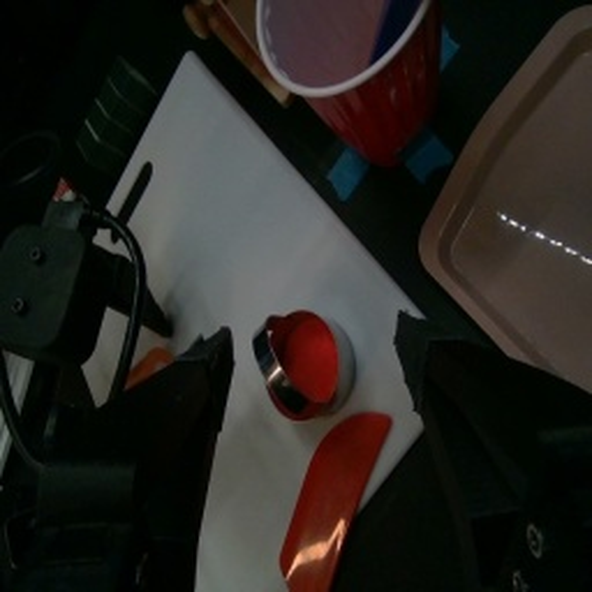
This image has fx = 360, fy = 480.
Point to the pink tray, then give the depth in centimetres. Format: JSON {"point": [521, 209], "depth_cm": 23.7}
